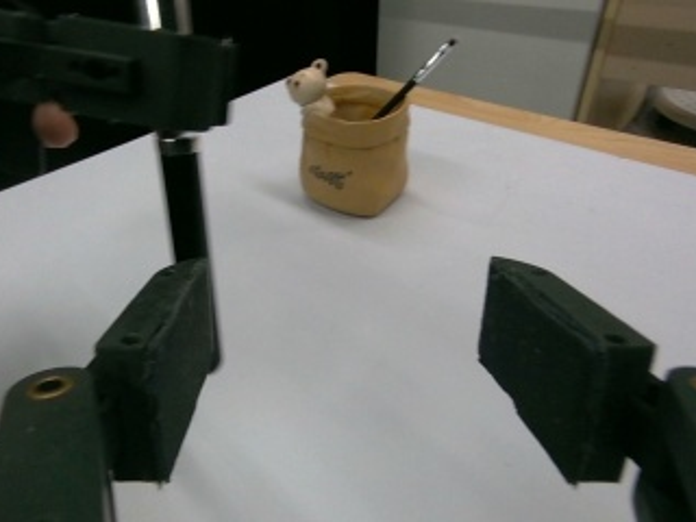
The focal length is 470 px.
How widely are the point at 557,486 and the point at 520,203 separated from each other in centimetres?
21.8

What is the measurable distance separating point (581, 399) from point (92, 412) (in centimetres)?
7.1

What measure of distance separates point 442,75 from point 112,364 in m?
1.680

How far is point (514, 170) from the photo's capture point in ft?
1.332

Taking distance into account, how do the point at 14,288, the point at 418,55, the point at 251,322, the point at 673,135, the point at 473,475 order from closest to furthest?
1. the point at 473,475
2. the point at 251,322
3. the point at 14,288
4. the point at 418,55
5. the point at 673,135

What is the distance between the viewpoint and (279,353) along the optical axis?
26.1 cm

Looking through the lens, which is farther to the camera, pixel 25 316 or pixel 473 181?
pixel 473 181

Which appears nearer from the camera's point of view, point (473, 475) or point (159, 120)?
point (159, 120)

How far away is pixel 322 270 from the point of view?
315 millimetres

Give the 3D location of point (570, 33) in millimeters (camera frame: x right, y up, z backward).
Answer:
(598, 614, -1324)

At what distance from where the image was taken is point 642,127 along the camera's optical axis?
5.885 ft

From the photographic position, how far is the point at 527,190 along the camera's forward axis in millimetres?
382

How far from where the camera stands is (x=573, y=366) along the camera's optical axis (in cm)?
7.6

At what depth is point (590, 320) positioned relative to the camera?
7.8 cm

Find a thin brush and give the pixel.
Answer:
[416, 75]

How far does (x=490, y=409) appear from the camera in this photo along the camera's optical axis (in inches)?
9.10

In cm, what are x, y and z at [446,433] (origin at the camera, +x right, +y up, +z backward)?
(4.5, -8.0, -22.2)

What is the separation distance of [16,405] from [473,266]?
284 millimetres
